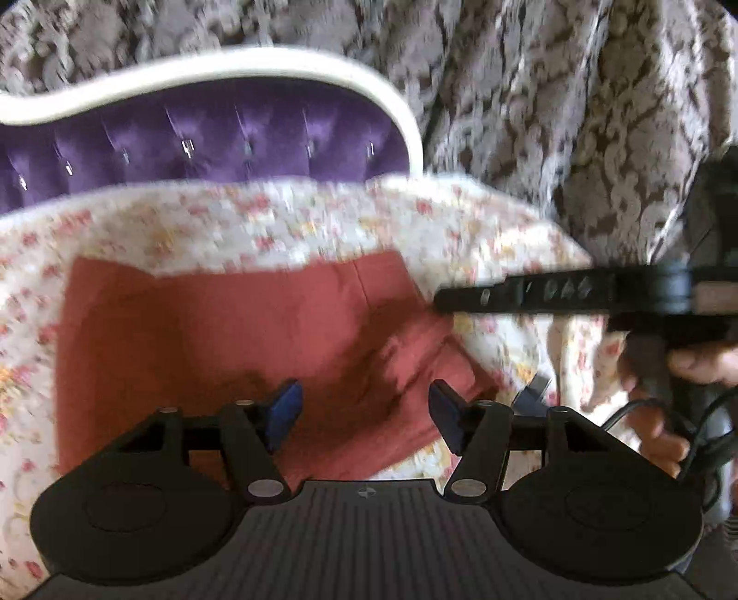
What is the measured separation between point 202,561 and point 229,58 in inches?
21.77

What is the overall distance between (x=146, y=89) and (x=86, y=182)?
16.1 centimetres

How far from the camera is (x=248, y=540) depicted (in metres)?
0.05

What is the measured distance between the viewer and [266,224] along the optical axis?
1.266ft

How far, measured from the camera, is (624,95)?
44.7 cm

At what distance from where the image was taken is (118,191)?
370 millimetres

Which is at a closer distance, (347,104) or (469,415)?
(469,415)

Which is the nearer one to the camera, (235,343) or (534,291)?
(534,291)

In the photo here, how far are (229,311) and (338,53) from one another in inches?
18.65

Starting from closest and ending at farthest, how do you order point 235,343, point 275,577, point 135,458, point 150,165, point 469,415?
point 275,577 → point 135,458 → point 469,415 → point 235,343 → point 150,165

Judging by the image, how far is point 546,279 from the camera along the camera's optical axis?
0.13m

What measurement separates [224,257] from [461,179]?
0.53m

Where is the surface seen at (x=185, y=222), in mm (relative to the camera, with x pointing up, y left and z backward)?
(101, 212, -354)

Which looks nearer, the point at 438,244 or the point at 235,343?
the point at 235,343

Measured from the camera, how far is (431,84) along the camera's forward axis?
1.767ft

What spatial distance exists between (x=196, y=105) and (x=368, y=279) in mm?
366

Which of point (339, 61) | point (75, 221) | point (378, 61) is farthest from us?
point (378, 61)

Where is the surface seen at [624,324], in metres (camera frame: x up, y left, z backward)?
(-0.008, -0.122, -0.129)

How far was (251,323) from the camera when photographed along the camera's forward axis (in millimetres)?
229

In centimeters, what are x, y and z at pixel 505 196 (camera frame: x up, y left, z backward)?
(25.5, -31.8, -70.8)

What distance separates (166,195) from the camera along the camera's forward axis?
0.39m

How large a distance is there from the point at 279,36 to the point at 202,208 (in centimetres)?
33.4

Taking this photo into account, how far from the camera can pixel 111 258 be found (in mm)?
281
